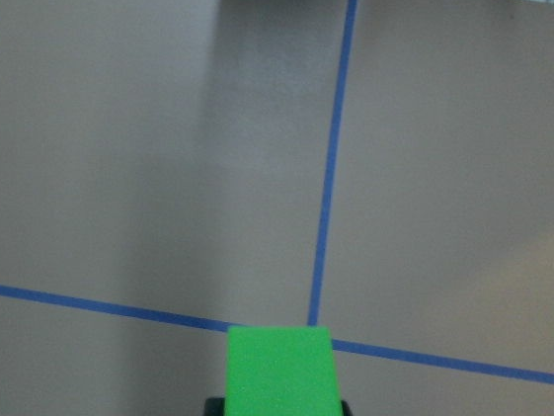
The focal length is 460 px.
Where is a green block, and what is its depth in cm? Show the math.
Location: (280, 367)
Opposite edges: (227, 371), (335, 371)
Size in pixels = 335 - 227 = 108 px
Real size ~ 3.4 cm
Depth = focal length * real size / size in pixels = 460 * 3.4 / 108 = 14.5 cm
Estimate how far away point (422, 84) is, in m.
0.500
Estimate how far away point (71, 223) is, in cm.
47.3
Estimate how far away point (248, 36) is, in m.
0.509
